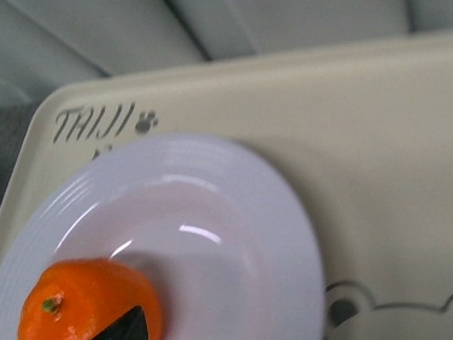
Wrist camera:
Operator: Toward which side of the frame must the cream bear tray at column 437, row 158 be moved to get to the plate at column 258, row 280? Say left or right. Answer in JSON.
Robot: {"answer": "left"}
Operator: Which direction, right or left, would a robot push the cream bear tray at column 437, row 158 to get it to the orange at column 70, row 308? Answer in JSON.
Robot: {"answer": "left"}
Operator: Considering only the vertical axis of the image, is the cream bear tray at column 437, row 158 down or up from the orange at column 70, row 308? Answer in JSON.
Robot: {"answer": "up"}
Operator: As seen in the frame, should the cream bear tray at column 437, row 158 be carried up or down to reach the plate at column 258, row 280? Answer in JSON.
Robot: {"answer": "down"}
